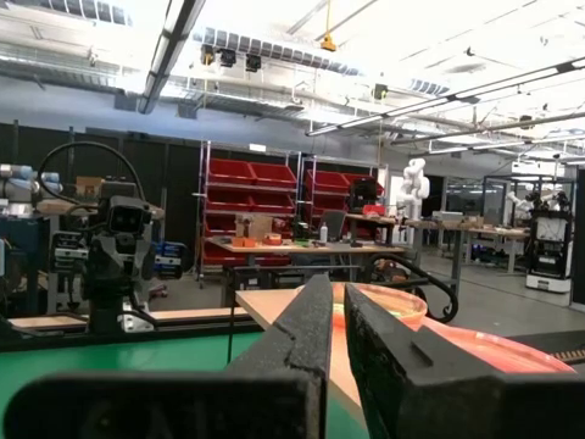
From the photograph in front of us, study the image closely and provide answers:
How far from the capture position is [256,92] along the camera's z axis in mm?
4866

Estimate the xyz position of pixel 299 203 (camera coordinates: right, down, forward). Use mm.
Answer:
(79, -197, 4714)

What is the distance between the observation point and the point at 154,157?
4354 mm

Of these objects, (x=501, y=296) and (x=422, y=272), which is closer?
(x=422, y=272)

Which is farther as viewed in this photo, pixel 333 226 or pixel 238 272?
pixel 333 226

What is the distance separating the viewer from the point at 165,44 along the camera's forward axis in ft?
9.91

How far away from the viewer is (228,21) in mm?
3606

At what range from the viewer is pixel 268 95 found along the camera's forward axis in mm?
4923

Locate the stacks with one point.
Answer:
(480, 348)

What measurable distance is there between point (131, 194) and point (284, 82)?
4.49m

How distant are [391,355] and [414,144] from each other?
5952 millimetres

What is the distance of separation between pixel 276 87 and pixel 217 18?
1.34m

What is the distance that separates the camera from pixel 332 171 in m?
5.18

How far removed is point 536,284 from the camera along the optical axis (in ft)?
16.93

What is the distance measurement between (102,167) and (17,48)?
135.0cm

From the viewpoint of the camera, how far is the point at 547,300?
468.2 centimetres

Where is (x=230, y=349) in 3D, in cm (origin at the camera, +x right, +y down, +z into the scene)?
(-10.6, 22.2, 67.5)

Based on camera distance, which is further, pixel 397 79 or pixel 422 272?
pixel 397 79
